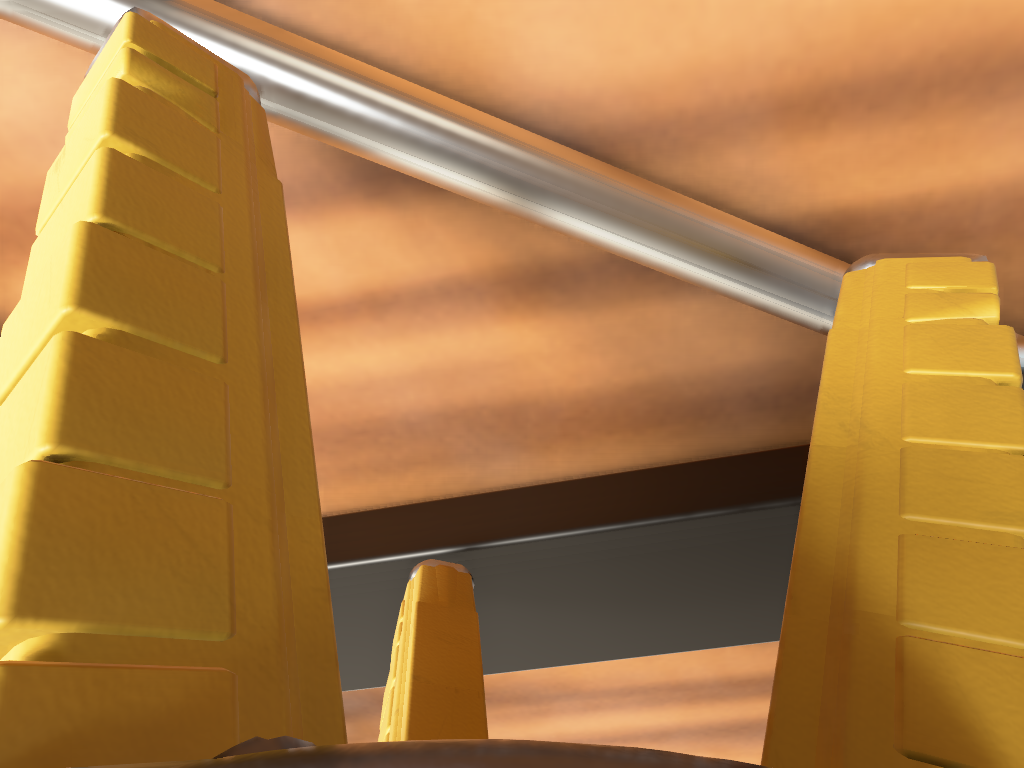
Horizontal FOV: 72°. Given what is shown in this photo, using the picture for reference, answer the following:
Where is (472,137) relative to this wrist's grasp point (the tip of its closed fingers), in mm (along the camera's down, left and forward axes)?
(-39, 8, -11)

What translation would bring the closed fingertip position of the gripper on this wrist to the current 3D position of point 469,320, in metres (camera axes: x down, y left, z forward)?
(-0.010, 0.010, 0.027)

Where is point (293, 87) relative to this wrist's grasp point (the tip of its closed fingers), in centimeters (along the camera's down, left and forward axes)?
(-4.5, 3.7, -1.7)

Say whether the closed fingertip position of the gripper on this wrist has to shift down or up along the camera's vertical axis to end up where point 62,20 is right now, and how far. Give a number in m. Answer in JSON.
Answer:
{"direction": "up", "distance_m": 0.053}

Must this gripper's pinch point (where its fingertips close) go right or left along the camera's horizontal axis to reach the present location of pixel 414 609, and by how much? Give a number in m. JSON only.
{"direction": "left", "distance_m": 0.021}

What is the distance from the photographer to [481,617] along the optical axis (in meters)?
0.20

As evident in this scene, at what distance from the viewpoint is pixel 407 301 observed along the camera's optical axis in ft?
0.53

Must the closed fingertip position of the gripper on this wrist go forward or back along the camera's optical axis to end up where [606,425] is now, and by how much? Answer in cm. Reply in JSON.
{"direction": "forward", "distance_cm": 4.6}

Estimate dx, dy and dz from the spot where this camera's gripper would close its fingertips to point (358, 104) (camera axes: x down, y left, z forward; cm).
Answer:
(-4.3, 2.7, -1.5)

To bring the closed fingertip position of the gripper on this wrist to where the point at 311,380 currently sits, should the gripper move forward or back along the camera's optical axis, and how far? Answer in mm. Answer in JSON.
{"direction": "forward", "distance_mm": 38}

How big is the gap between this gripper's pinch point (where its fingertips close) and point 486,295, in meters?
0.03

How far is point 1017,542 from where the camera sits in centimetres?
7.0

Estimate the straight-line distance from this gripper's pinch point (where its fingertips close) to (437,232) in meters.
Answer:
0.04

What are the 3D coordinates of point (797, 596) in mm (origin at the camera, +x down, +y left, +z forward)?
(22, -29, 72)

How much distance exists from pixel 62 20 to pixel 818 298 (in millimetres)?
143

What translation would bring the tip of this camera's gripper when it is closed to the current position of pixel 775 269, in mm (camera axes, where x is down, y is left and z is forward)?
(-17, -52, 3)

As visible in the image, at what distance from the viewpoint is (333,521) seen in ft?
0.65

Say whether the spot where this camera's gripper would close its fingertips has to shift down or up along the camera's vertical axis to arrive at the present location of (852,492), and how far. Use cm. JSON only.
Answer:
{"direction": "down", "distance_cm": 1.8}
